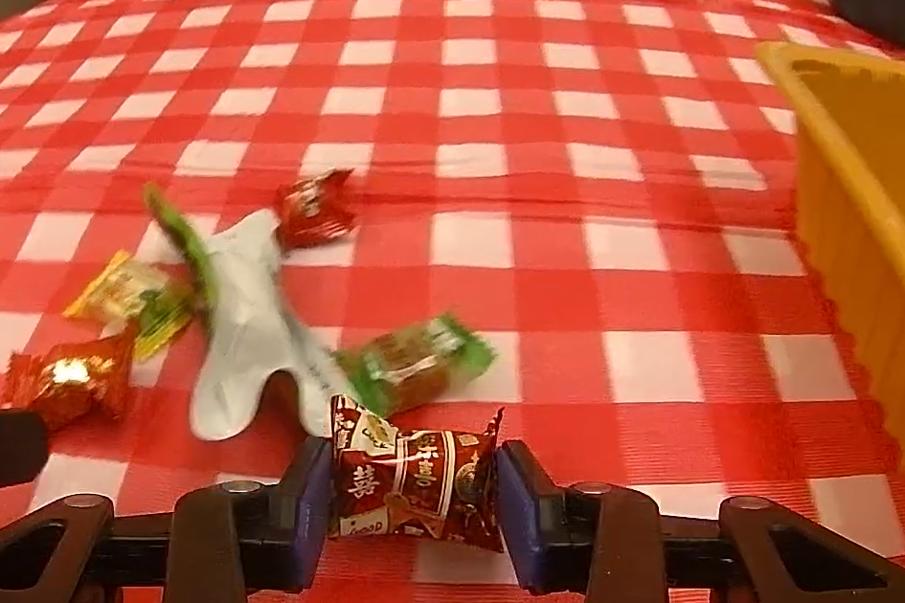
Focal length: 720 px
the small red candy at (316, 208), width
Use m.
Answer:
0.026 m.
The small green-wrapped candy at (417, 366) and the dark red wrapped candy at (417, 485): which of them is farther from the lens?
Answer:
The small green-wrapped candy.
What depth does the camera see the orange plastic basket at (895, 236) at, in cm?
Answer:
15.1 cm.
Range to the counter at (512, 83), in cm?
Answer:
34.2 cm.
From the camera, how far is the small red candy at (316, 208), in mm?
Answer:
248 mm.
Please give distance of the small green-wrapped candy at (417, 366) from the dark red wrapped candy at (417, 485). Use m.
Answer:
0.062 m.
